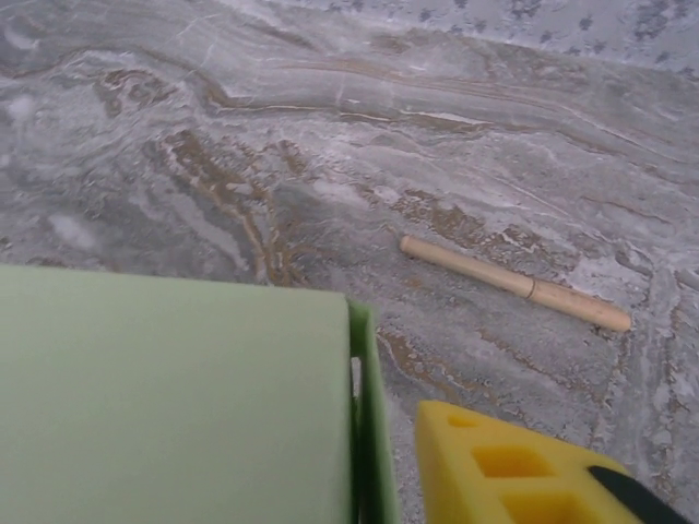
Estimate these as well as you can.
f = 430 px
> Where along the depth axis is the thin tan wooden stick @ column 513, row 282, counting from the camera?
approx. 24.7 centimeters
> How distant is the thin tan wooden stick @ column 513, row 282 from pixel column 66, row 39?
approx. 36.2 centimeters
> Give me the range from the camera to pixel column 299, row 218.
approx. 26.3 centimeters
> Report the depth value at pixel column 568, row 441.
approx. 21.6 centimeters
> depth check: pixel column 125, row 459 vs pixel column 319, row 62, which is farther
pixel column 319, row 62
